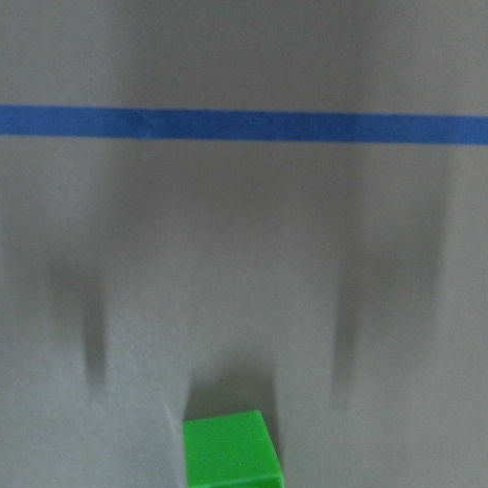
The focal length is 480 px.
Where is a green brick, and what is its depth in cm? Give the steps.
Position in the image: (232, 460)
Endpoints: (187, 464), (275, 455)
Apparent size = sqrt((275 - 187)^2 + (464 - 455)^2) = 88 px
Actual size ≈ 3.2 cm
Depth = focal length * actual size / apparent size = 480 * 3.2 / 88 = 17.5 cm
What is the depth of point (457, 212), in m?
0.183
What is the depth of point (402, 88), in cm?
17.4
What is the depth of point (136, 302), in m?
0.185
